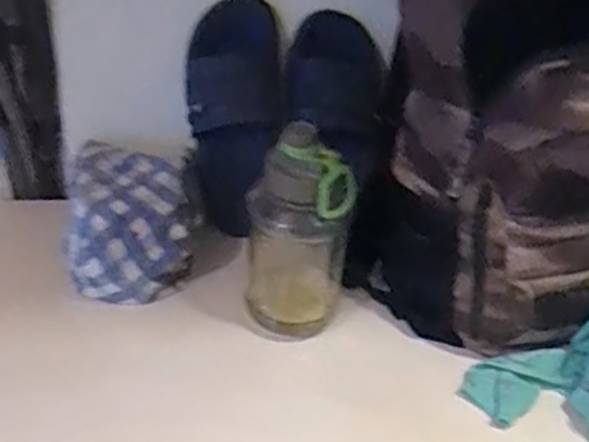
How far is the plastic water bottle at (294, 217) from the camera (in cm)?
80.2
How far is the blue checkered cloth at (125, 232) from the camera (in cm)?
91.2
